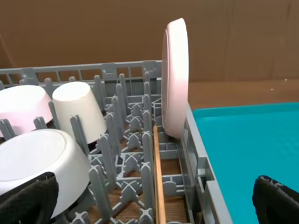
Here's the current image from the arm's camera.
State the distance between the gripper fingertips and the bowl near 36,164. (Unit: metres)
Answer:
0.167 metres.
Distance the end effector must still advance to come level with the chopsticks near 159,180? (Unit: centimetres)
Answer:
12.0 centimetres.
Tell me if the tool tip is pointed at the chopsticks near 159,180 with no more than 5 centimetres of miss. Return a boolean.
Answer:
False
